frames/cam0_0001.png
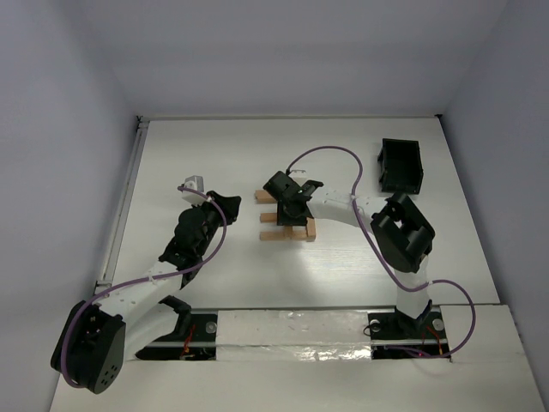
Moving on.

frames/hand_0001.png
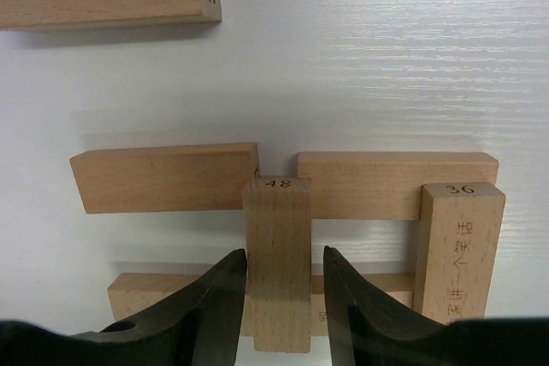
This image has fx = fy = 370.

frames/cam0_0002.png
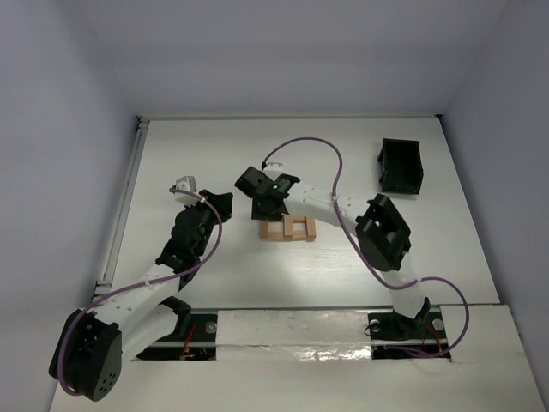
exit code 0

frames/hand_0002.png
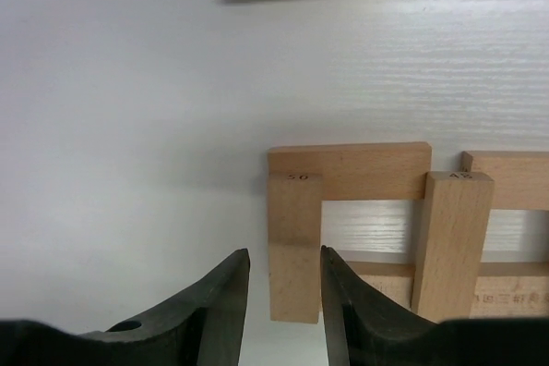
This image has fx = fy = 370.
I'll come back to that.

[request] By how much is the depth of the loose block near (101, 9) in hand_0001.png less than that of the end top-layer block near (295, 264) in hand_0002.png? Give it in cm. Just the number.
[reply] 6.0
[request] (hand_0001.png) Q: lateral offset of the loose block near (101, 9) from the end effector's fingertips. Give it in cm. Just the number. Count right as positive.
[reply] -5.6
